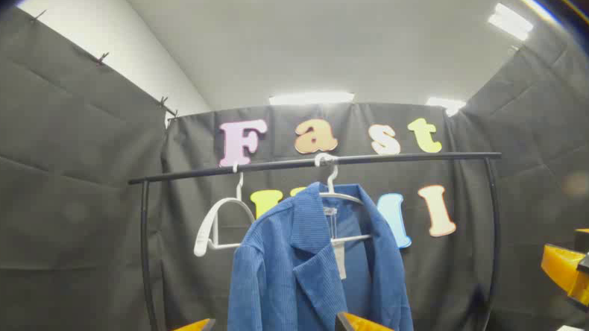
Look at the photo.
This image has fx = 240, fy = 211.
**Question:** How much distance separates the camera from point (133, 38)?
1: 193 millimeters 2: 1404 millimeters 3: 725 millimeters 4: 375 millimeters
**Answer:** 2

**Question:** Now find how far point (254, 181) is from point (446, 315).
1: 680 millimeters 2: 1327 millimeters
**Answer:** 2

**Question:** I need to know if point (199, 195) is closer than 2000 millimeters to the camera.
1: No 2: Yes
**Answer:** 2

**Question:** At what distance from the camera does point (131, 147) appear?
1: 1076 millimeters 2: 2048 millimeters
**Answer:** 1

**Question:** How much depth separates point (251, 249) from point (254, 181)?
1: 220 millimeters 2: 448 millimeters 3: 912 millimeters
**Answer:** 3

